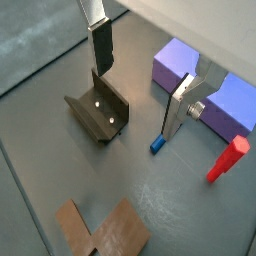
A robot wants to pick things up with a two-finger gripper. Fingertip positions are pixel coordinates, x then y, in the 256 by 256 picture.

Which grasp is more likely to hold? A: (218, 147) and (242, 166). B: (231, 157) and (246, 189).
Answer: A

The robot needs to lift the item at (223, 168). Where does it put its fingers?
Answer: [[218, 143], [241, 170]]

